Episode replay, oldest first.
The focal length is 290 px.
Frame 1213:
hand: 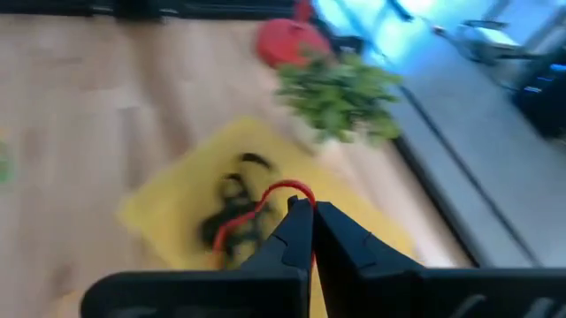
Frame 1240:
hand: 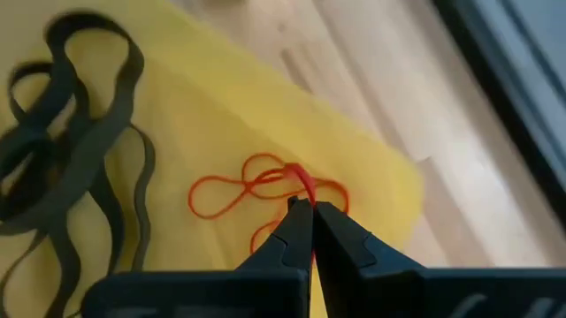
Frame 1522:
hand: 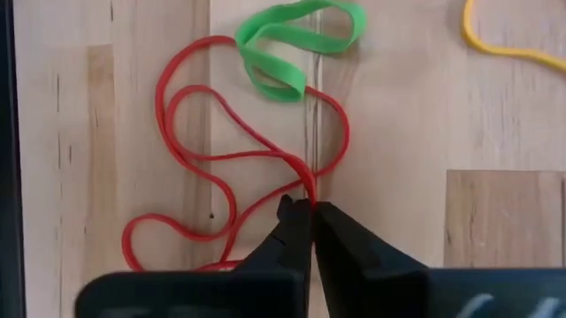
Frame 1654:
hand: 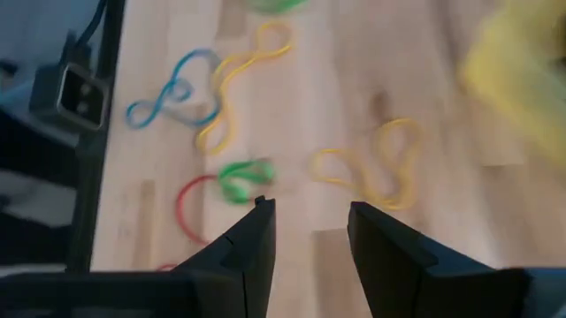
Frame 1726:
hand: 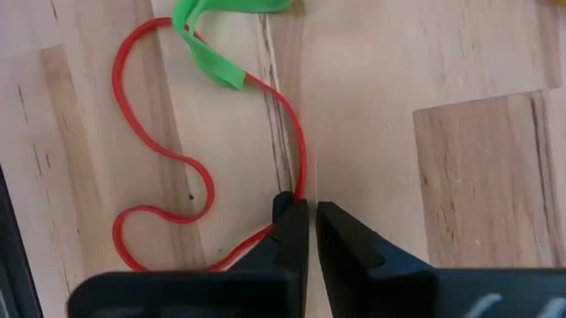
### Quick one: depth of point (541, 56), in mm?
It's about 78 mm away.

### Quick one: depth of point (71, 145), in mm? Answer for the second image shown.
I'd estimate 168 mm.

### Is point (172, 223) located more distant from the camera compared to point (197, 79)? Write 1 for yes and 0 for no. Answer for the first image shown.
0

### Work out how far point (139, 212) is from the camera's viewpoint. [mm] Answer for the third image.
The depth is 123 mm.

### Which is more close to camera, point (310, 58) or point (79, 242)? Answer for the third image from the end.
Point (310, 58), by the look of it.

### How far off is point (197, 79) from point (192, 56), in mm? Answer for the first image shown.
That's roughly 61 mm.

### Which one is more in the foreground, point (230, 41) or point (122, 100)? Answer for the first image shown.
Closer: point (122, 100)

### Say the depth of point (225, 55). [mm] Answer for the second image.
Approximately 206 mm.

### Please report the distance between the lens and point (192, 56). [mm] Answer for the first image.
Estimated at 508 mm.

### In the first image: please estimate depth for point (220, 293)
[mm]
36 mm or so.

